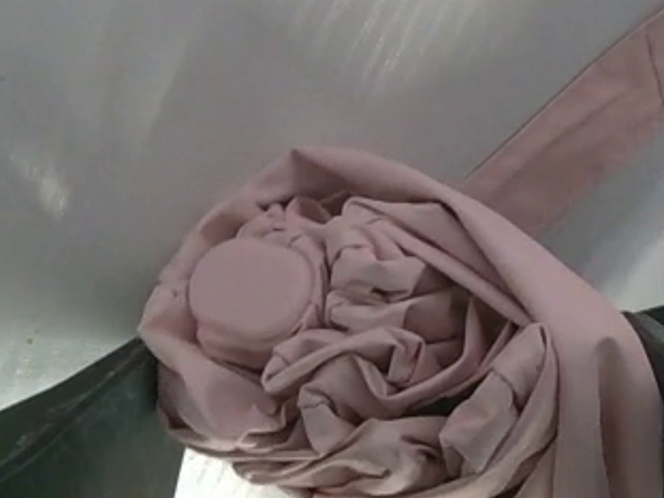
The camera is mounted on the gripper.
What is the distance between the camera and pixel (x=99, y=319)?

Estimated at 14.5 cm.

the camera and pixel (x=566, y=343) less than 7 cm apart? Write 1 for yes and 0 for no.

0

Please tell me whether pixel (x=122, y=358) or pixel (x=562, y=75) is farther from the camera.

Pixel (x=562, y=75), I'd say.

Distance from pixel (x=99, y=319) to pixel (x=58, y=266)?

Estimated: 1.4 cm.

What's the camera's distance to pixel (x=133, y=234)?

Roughly 14.0 cm from the viewpoint.

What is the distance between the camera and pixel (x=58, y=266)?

Close to 13.6 cm.

